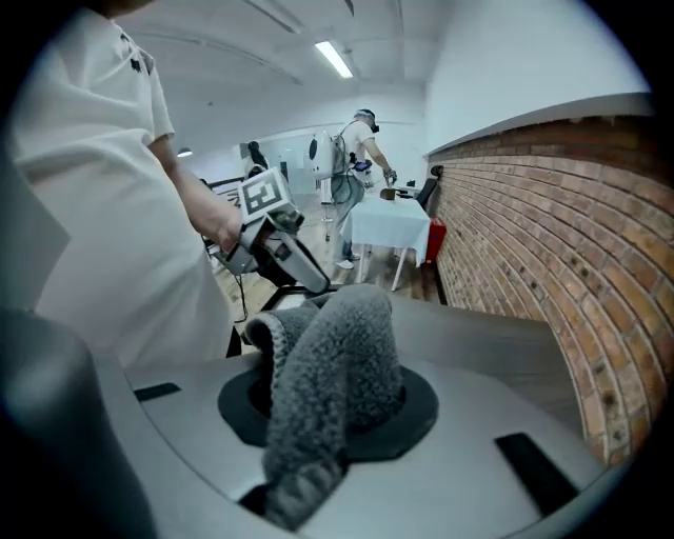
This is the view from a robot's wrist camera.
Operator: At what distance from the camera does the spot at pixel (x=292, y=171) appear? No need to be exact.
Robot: 167 in
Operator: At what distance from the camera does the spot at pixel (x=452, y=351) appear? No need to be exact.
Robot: 11 in
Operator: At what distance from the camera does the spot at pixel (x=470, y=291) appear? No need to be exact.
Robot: 36 in
